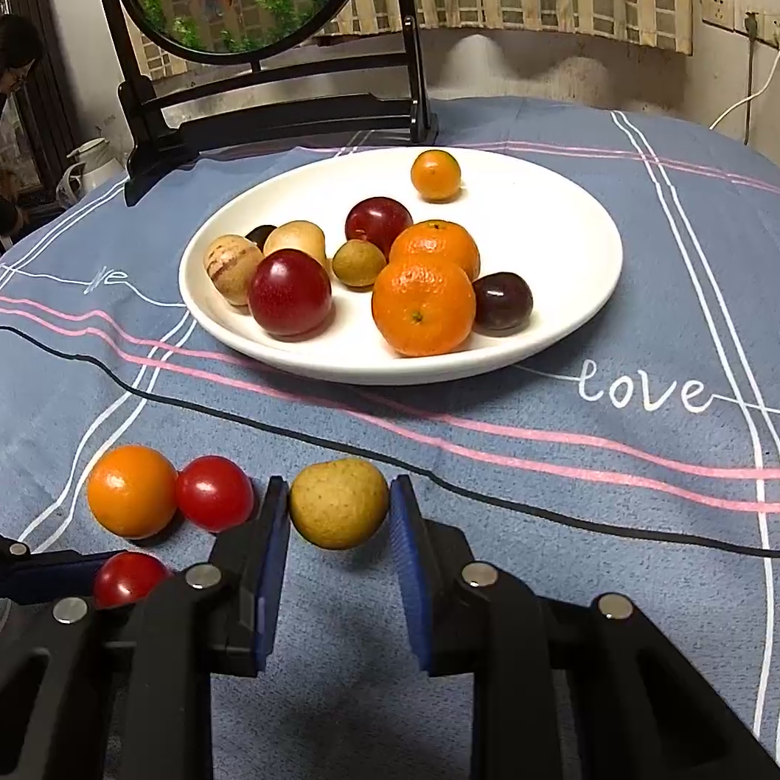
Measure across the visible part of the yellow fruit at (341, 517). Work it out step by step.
Real size: about 2.4 cm
Opposite edges: (332, 461), (347, 549)
Size in pixels = sqrt((347 - 332)^2 + (549 - 461)^2) = 89 px
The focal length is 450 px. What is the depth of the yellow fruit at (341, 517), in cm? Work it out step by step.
Depth = focal length * real size / size in pixels = 450 * 2.4 / 89 = 12.1 cm
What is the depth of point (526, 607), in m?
0.068
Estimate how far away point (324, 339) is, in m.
0.224
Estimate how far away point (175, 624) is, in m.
0.064
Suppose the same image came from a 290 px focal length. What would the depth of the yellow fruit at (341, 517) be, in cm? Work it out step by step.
Depth = focal length * real size / size in pixels = 290 * 2.4 / 89 = 7.8 cm
